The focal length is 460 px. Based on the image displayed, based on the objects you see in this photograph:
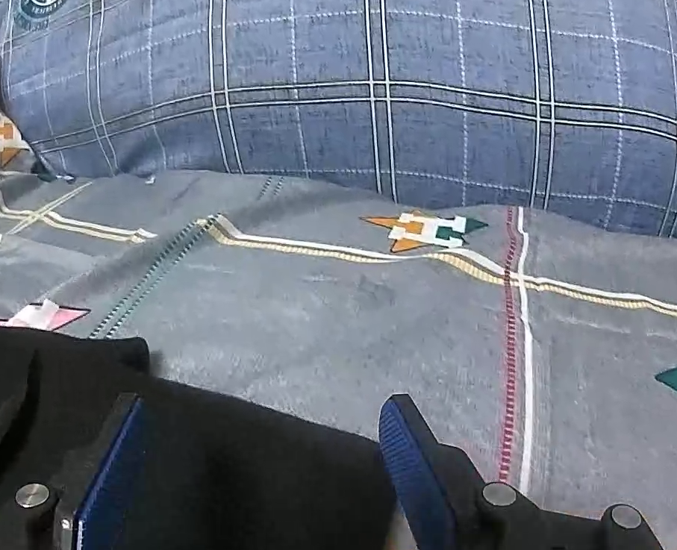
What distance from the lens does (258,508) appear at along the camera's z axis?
142 millimetres

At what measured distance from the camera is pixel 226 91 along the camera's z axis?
1.360ft

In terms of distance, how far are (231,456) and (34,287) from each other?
0.729 ft

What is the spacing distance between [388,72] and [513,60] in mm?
118

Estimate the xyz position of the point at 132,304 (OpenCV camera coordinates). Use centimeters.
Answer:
(-12.7, 1.8, 26.4)

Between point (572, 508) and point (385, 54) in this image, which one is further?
point (385, 54)

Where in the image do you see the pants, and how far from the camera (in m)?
[239,504], 0.142 m

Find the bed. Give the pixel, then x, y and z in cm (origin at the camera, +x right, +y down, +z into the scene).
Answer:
(403, 339), at (3.6, 3.5, 24.7)

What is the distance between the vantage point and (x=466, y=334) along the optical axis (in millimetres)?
252

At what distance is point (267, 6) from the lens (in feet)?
1.260

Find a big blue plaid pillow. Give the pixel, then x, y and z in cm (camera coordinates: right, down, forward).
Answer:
(403,4), at (6.9, -24.5, 36.6)

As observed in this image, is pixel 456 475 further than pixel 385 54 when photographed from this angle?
No

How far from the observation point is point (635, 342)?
24.6 centimetres

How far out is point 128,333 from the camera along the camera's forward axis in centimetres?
24.4

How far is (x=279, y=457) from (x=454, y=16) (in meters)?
0.385

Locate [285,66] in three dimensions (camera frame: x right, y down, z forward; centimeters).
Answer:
(-4.4, -19.6, 40.0)

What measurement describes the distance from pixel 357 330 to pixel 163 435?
0.409 feet

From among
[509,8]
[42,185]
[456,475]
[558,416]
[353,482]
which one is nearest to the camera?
[456,475]

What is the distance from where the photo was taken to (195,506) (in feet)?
0.450

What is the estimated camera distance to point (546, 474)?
18.1cm
